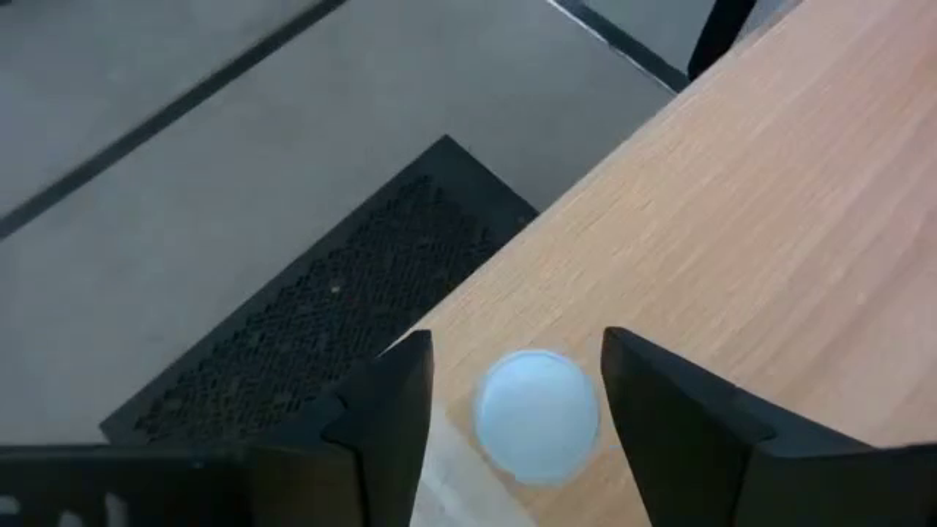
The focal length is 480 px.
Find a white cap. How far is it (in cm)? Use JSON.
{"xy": [535, 401], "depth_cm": 9.8}
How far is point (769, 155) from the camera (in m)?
0.179
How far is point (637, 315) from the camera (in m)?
0.161
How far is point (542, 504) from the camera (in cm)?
14.2
